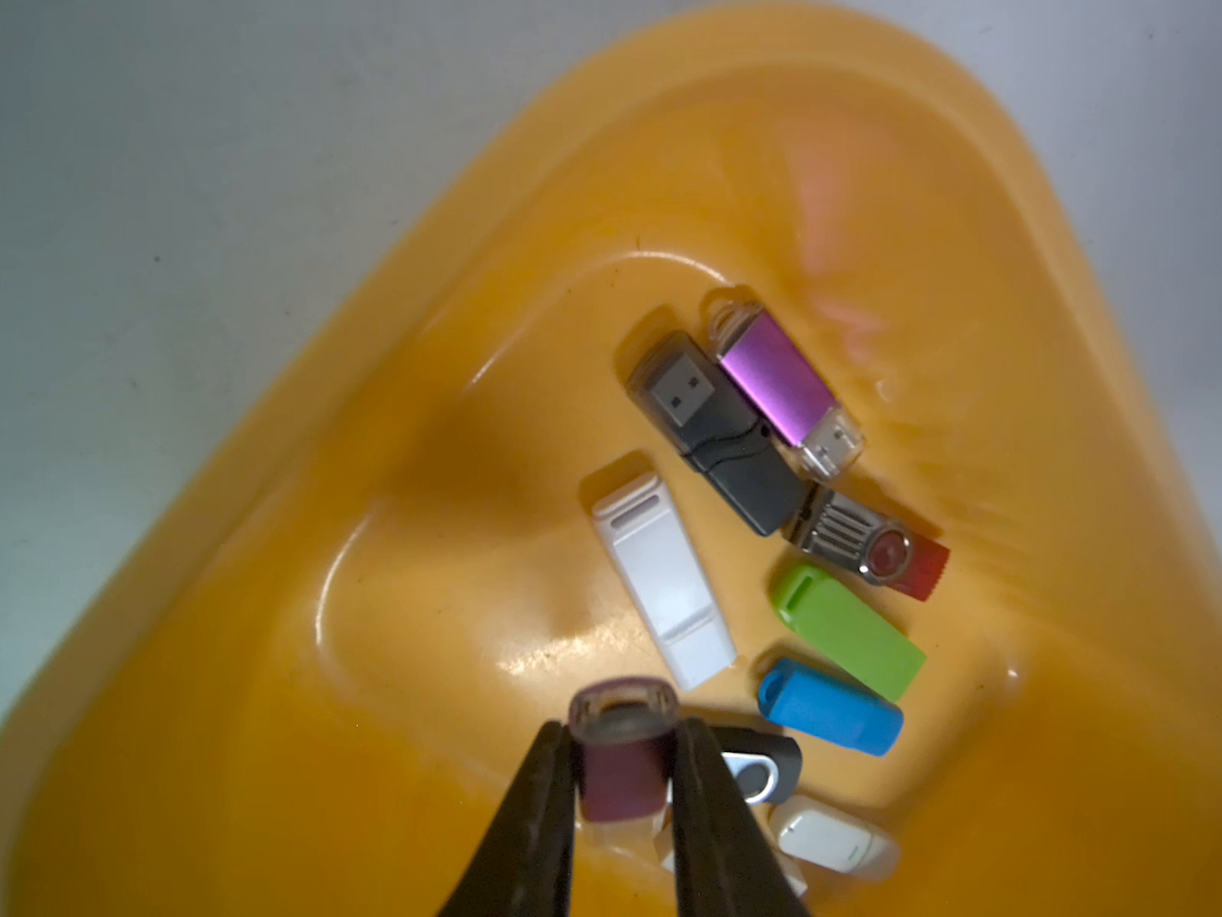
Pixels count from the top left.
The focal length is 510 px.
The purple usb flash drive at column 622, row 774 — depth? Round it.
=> Looks like 3 in.
